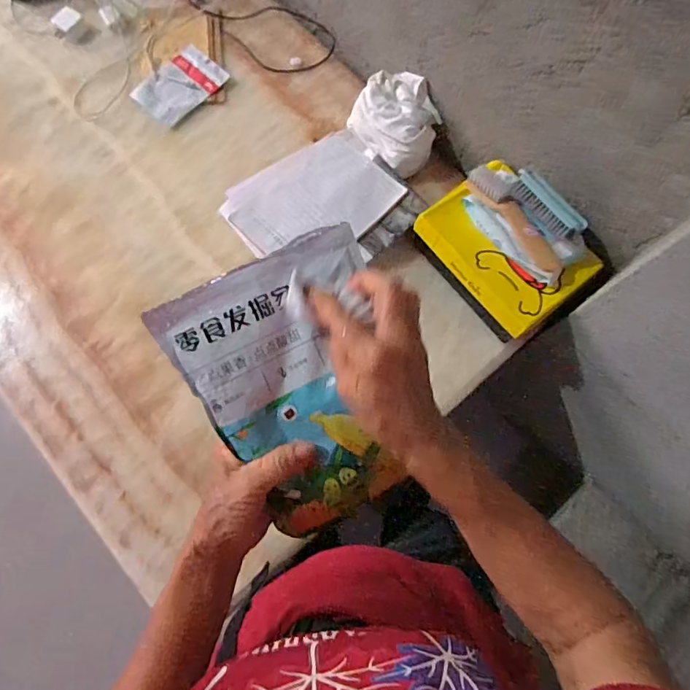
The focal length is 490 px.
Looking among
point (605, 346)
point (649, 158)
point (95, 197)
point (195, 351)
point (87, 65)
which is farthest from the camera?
point (87, 65)

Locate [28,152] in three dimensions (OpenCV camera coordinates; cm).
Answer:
(-59.8, -36.4, 93.1)

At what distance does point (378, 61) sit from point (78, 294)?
2.289 ft

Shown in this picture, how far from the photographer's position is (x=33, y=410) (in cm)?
79.0

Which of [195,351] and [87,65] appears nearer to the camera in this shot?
[195,351]

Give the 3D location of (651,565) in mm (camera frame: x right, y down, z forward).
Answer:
(639, 460, 1028)

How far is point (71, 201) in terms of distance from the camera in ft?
2.944

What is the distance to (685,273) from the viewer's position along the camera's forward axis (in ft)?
1.946

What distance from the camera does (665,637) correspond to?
103.2 cm

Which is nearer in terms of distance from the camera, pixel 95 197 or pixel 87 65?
pixel 95 197

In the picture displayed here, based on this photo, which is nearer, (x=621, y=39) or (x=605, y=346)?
(x=621, y=39)

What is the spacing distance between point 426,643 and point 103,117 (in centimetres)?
104.1

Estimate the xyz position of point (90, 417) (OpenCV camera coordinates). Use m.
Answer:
(-0.412, 0.117, 0.798)

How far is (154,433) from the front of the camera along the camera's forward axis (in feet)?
2.603

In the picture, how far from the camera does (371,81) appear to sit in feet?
2.946

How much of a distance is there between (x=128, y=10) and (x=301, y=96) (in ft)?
1.315

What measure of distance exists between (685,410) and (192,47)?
43.71 inches

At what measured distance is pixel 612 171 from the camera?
0.695 m

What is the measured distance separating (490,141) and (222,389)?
70.3 cm

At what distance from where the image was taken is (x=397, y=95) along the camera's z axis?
2.901ft

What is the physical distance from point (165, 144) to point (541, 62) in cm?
66.5

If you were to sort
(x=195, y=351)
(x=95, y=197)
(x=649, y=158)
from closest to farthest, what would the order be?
(x=195, y=351) < (x=649, y=158) < (x=95, y=197)

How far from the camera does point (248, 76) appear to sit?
0.999m
